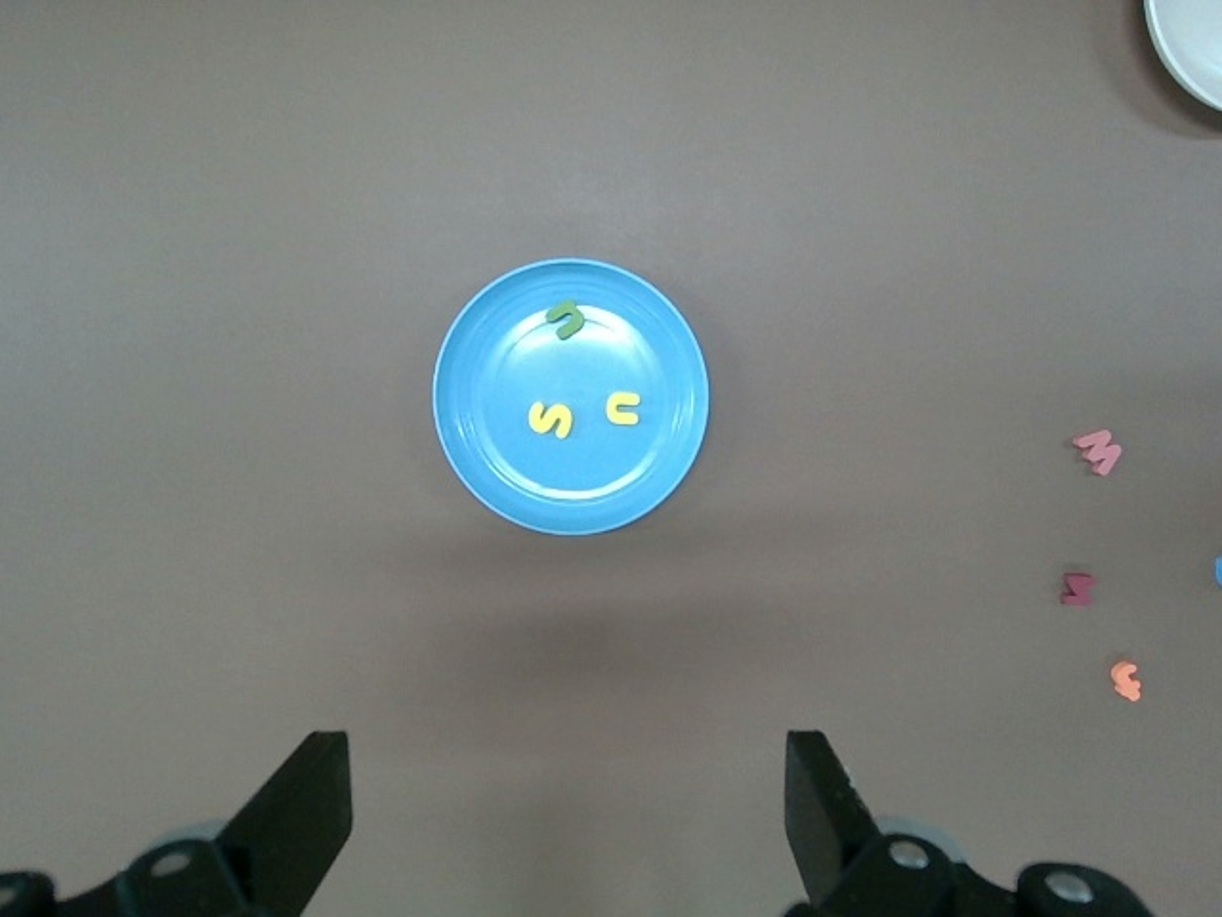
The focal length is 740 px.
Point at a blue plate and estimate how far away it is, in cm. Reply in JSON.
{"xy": [569, 381], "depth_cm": 54.6}
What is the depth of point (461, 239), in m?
0.54
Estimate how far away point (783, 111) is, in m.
0.53
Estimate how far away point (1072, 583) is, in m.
0.57
